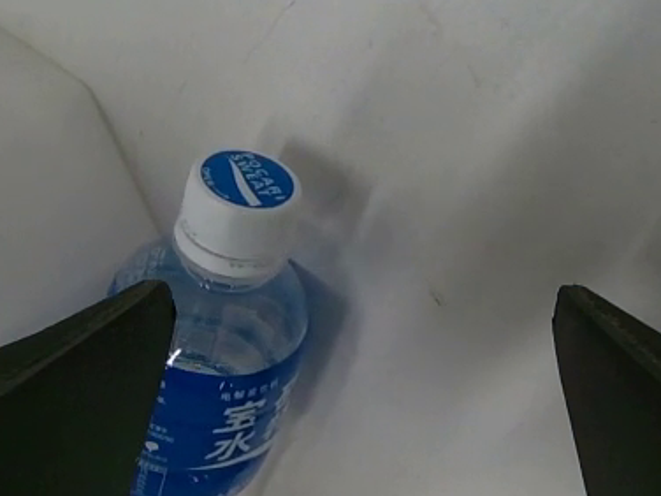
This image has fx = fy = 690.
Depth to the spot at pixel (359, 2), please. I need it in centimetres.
18 cm
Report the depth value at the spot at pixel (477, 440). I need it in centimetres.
23 cm
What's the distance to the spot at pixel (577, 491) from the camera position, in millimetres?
217 mm
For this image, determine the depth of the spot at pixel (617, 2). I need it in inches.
6 in
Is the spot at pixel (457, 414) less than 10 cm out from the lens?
no
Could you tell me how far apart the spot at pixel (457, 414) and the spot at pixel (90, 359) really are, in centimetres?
14 cm
